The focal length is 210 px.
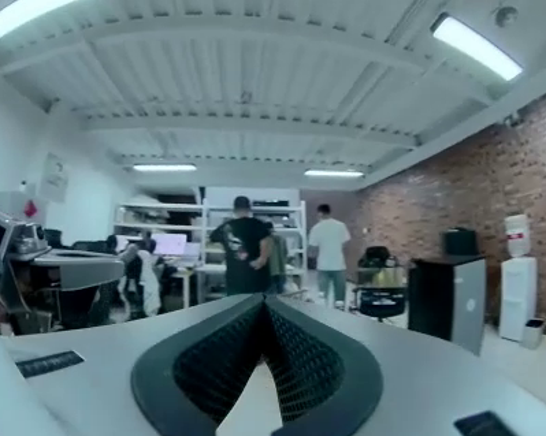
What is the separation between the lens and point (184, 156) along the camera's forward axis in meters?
5.866

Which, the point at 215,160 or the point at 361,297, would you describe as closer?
the point at 361,297

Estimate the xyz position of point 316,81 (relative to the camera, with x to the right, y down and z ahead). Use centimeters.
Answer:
(74.7, -221.1, 288.9)

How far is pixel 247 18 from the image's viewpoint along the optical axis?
5.407 feet

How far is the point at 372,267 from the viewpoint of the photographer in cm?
344.7

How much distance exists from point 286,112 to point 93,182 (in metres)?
4.960

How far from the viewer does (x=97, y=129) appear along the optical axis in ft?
11.107

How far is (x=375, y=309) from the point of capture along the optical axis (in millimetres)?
3014

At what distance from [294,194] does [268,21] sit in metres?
6.119

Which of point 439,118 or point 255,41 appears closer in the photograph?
point 255,41

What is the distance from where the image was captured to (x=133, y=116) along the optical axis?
11.518ft

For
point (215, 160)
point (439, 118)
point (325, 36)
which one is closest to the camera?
point (325, 36)

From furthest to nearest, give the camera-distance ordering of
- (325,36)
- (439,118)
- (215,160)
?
(215,160) > (439,118) > (325,36)

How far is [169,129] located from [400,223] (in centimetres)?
643.9

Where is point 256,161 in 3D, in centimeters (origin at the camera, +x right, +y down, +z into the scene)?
(-52.8, -181.2, 645.0)

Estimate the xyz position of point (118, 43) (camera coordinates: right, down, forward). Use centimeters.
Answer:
(-185.2, -205.7, 154.5)

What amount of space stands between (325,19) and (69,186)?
5373mm

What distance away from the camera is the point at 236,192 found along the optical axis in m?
7.306

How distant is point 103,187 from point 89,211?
0.872 m

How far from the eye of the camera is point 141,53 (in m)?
2.033

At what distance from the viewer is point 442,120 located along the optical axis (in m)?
3.648

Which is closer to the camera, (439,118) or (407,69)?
(407,69)

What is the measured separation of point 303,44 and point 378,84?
175.2cm
